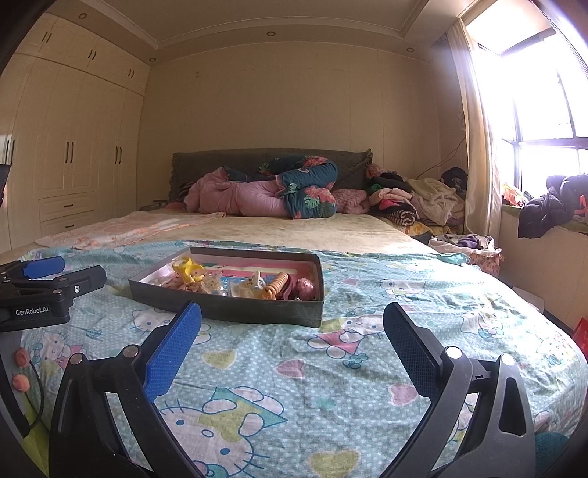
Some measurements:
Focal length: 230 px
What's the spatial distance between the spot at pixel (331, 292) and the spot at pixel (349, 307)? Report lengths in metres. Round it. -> 0.06 metres
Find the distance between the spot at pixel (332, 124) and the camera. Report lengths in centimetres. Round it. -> 222 centimetres
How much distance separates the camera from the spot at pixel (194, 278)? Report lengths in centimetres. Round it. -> 34 centimetres
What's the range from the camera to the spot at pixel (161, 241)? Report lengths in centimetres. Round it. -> 67 centimetres
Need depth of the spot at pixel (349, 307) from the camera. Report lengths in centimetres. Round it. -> 32 centimetres
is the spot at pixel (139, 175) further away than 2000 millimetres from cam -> yep
